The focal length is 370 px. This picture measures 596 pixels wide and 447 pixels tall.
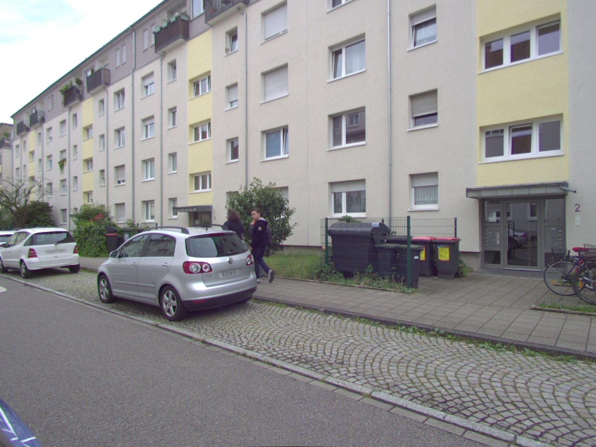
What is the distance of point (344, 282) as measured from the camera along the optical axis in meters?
8.74

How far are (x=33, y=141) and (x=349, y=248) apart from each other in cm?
4534

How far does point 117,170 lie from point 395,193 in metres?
22.8

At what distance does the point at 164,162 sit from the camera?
76.6 ft

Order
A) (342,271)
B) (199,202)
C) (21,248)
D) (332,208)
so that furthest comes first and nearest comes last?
(199,202) → (332,208) → (21,248) → (342,271)

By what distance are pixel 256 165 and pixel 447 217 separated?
930 cm

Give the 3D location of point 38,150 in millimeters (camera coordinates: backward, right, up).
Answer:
(-39839, -28173, 7689)

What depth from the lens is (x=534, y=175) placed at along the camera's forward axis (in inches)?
419

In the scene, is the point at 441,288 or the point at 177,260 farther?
the point at 441,288

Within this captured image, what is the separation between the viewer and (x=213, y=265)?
6.28m

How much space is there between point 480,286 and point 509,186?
3.29 m

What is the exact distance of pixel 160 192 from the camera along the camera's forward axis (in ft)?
77.6

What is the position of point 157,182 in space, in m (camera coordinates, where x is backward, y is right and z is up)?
(-23.94, -9.09, 2.57)

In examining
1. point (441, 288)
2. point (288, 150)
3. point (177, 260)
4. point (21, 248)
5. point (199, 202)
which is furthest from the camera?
point (199, 202)

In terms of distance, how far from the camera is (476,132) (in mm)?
11588

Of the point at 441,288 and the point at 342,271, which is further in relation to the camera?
the point at 342,271

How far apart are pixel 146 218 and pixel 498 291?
2296 cm

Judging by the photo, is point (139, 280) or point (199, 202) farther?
point (199, 202)

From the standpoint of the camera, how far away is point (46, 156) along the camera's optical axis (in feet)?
125

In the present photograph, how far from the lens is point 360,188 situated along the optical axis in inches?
569

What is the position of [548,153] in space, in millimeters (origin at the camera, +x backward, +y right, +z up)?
(-10668, 7128, 1932)

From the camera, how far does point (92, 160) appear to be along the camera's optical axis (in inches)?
1231

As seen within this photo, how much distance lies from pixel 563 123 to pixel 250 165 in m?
12.5
